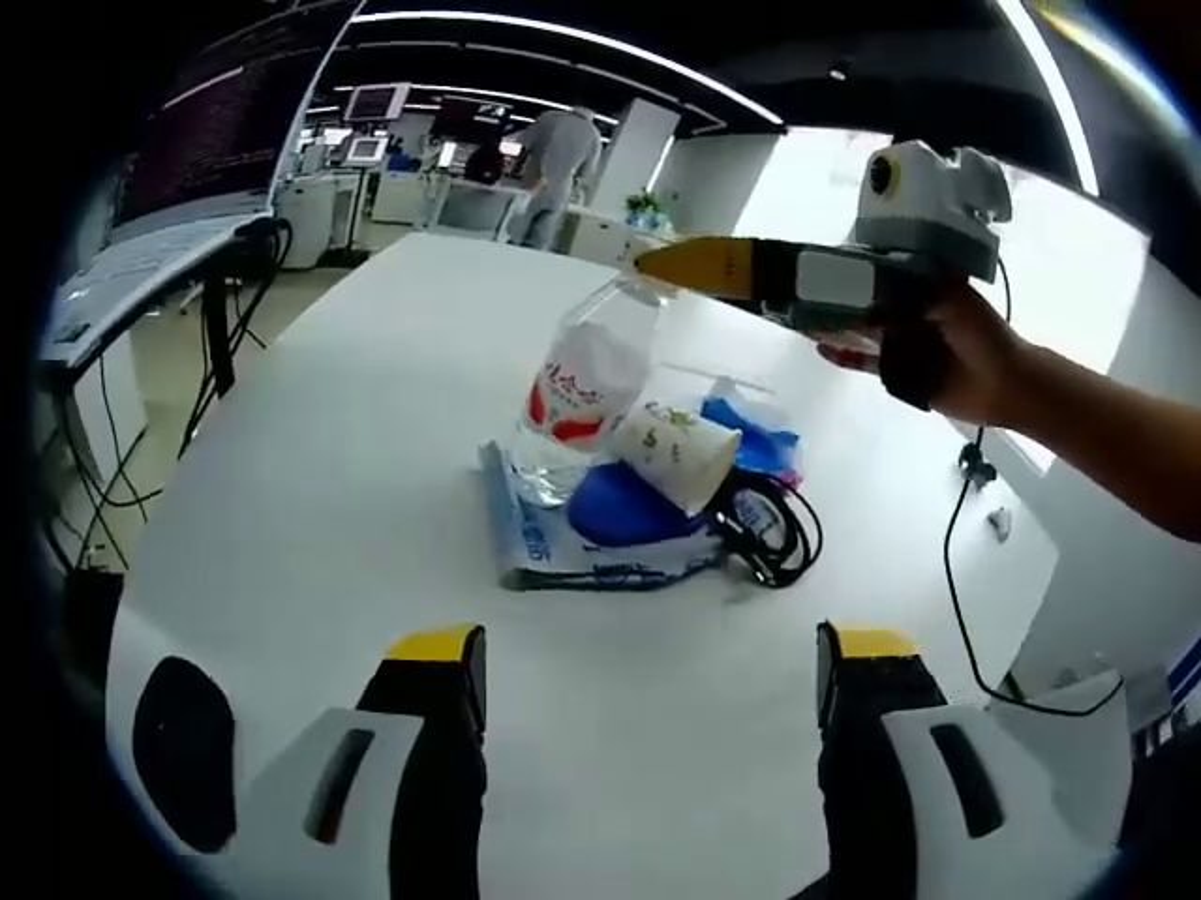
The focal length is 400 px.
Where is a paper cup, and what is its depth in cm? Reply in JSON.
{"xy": [682, 450], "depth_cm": 26.2}
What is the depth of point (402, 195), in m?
3.391
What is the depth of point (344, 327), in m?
0.343
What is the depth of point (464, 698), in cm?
7.1
